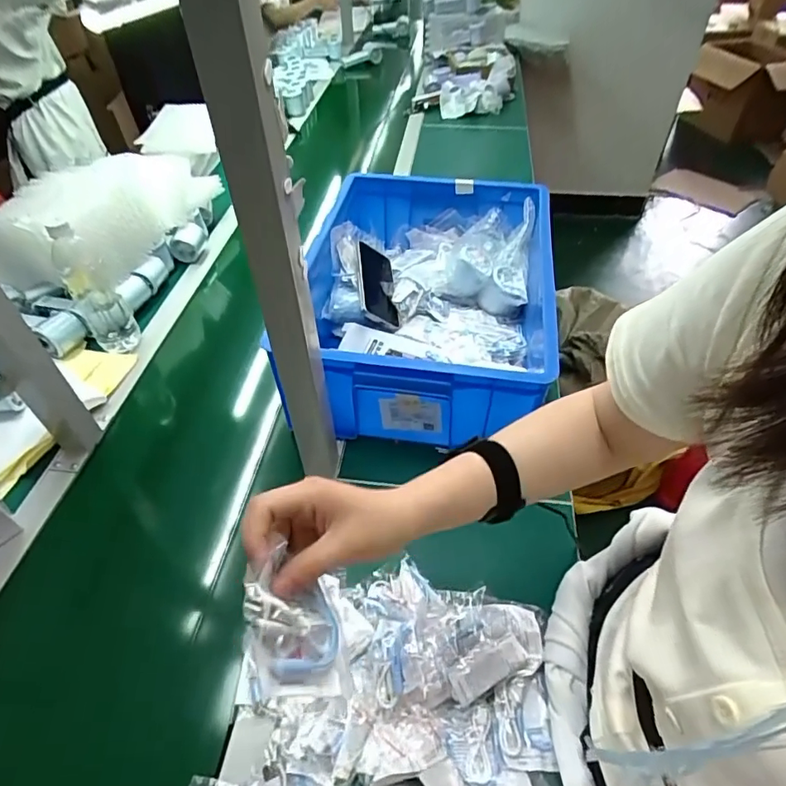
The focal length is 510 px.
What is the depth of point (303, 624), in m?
0.28
